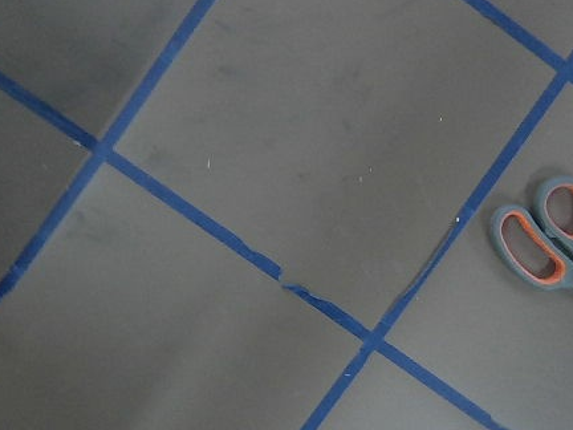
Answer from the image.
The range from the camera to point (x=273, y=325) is 445 millimeters.
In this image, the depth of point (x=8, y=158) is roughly 423 millimeters.
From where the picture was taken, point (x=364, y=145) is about 445 millimeters away.
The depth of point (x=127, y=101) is 428 millimeters.
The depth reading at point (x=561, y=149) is 458 millimeters.
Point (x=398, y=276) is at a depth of 452 millimeters.
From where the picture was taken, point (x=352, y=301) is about 449 millimeters away.
